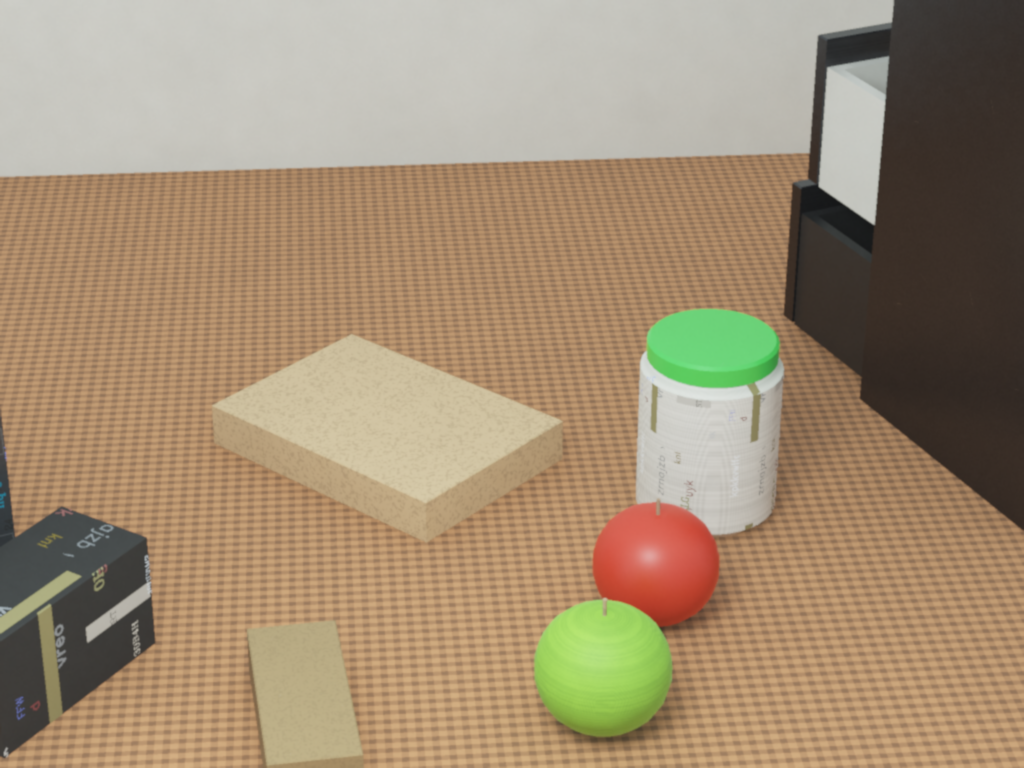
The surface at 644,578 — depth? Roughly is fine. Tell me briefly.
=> The distance from the camera to the surface at 644,578 is 4ft.
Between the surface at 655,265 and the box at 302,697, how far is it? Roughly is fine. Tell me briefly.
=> Measured in 3D, the distance from the box at 302,697 to the surface at 655,265 is 2ft.
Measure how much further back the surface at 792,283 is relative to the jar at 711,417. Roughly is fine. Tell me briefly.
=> Measured from the camera, the surface at 792,283 sits behind the jar at 711,417 by 1ft.
